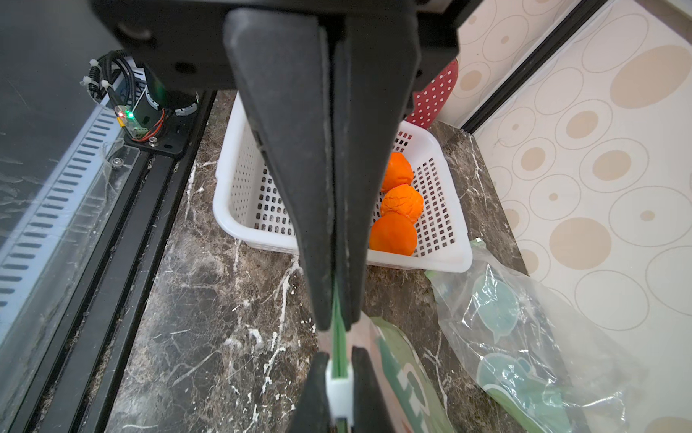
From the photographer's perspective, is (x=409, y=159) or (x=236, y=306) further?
(x=409, y=159)

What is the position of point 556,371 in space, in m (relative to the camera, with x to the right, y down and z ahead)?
(0.273, 0.188, 0.339)

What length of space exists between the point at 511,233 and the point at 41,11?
0.973 metres

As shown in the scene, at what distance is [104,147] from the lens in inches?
12.89

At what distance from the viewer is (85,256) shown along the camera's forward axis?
0.883 feet

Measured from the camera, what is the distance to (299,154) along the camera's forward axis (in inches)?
2.41

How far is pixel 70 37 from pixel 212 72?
1.749ft

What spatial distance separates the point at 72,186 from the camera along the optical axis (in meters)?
0.294

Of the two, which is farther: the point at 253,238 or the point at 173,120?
the point at 173,120

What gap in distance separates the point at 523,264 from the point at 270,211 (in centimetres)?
57.7

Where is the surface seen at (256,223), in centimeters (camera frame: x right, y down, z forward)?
(-13.0, 1.0, 36.7)

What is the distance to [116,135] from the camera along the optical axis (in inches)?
13.43

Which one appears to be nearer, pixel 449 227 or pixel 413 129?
pixel 449 227

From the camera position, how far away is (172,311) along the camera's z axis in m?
0.282

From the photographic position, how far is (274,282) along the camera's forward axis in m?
0.343

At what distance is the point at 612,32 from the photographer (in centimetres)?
55.8

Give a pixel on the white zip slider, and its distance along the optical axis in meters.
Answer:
(339,390), 0.072 meters

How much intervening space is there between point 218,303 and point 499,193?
748 millimetres
